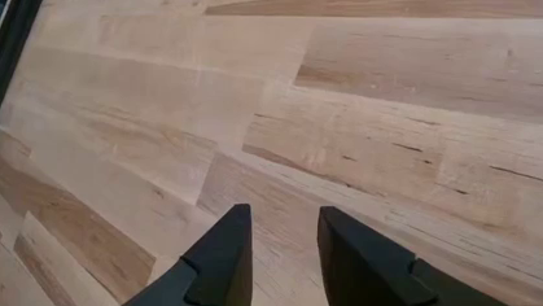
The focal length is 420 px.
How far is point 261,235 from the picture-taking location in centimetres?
23.4

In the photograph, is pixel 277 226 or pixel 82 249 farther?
pixel 82 249

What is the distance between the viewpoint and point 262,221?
236 mm

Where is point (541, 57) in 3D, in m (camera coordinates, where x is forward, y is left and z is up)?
(0.172, -0.108, 0.038)

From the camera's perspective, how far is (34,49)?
55.7 centimetres

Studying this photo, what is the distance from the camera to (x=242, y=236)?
86 mm

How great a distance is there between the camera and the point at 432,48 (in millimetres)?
202

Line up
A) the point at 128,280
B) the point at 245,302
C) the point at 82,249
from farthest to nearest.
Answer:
the point at 82,249
the point at 128,280
the point at 245,302

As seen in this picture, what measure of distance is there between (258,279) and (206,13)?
8.09 inches

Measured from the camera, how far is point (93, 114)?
0.396 m

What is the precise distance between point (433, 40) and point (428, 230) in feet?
0.292

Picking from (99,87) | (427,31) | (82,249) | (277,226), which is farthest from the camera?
(99,87)

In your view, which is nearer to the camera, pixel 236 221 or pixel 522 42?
pixel 236 221

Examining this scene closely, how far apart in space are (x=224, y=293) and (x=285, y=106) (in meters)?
0.192

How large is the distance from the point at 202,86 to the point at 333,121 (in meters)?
0.118

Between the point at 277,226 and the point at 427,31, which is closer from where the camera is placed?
the point at 427,31

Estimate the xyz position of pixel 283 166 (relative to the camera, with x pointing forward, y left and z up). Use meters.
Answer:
(0.238, -0.006, -0.008)

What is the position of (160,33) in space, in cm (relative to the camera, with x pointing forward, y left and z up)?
(36.0, 9.7, 10.5)

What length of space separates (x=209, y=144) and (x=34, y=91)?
0.353 metres

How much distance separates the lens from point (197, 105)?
300 millimetres

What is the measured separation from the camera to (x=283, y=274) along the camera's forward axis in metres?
0.219

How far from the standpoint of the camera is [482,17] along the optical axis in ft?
0.627

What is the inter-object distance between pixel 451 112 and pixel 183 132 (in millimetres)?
183
